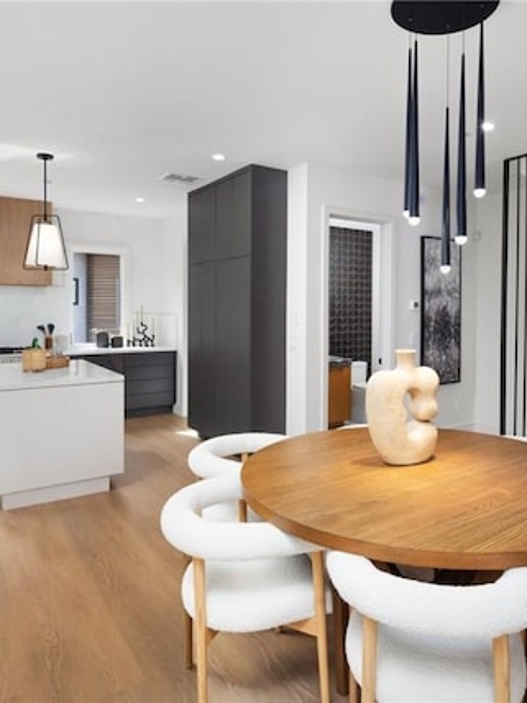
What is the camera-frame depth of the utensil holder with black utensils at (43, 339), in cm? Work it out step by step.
Edge pixels: (50, 322), (49, 355)
Actual span parallel to the image plane ≈ 26.7 cm
Apparent span = √((50 - 49)² + (355 - 322)²) = 33 px
Focal length ≈ 540 px
Depth = focal length · actual span / apparent span = 540 · 26.7 / 33 = 436.9 cm
